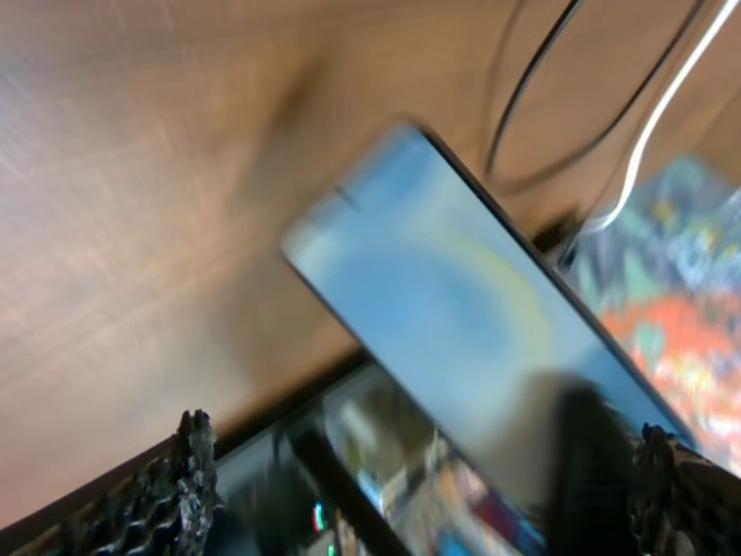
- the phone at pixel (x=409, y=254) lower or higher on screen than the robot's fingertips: higher
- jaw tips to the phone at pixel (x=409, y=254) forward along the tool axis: 9.1cm
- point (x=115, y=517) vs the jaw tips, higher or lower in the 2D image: lower
